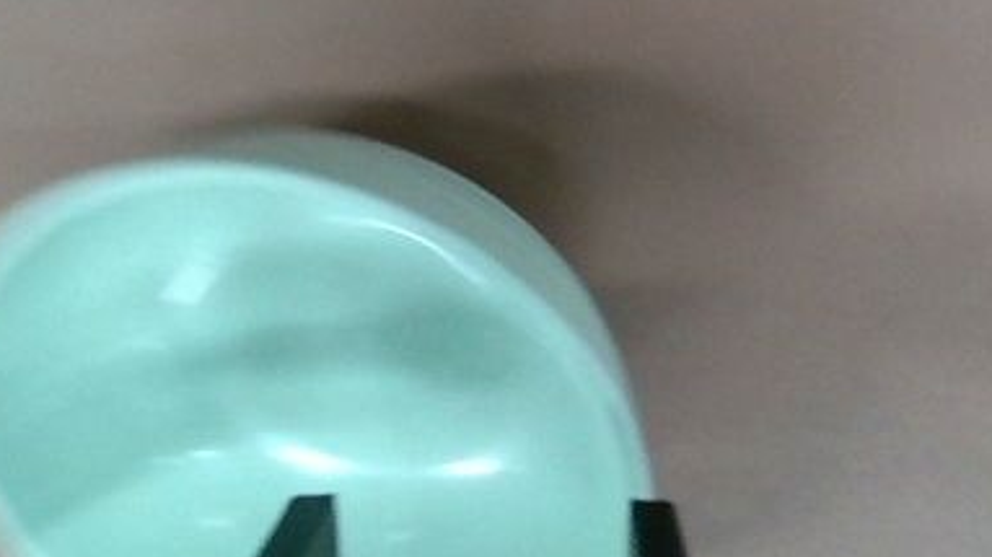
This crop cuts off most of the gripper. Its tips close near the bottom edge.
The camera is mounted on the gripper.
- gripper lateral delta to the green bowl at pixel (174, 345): 7 cm to the left.
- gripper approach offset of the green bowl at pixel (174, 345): 6 cm.
